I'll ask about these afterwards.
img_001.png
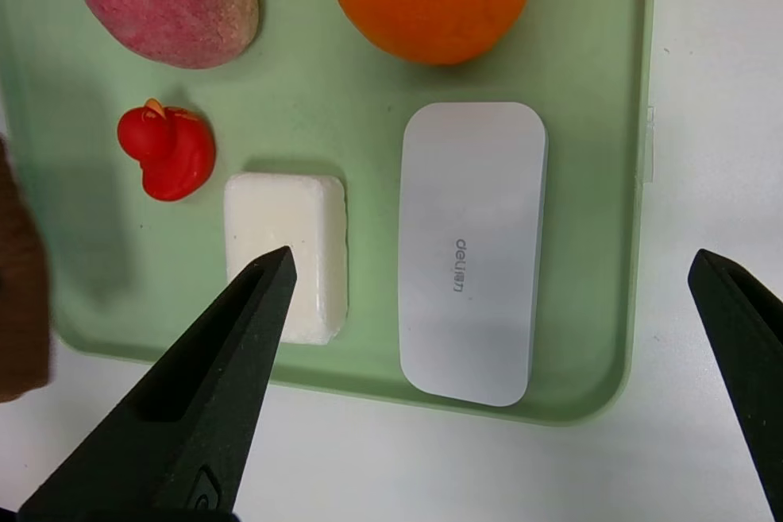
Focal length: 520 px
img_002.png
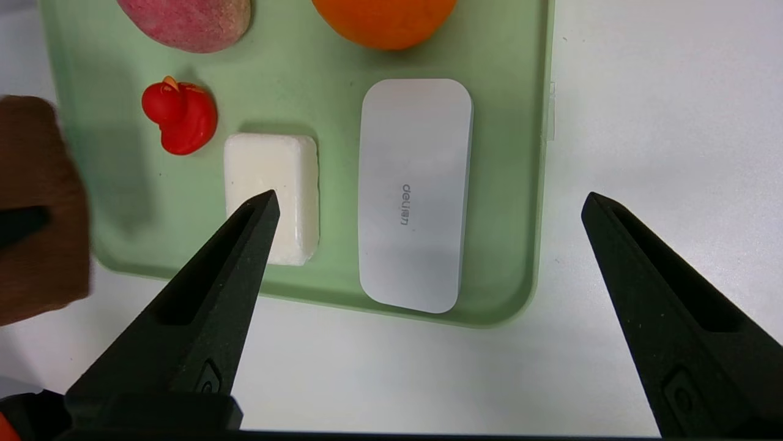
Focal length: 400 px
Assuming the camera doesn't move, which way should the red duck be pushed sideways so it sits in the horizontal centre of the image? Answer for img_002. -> right
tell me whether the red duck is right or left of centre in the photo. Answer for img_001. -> left
